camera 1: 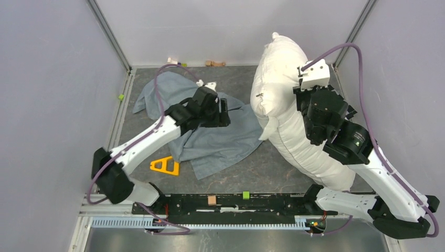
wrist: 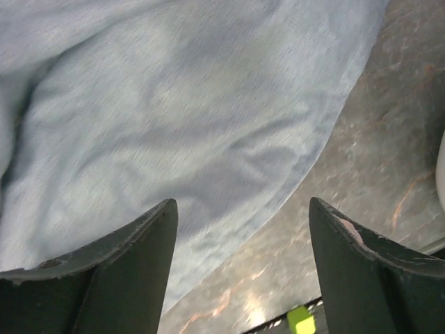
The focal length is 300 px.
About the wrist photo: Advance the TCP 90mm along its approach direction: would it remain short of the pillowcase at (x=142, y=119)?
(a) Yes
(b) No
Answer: a
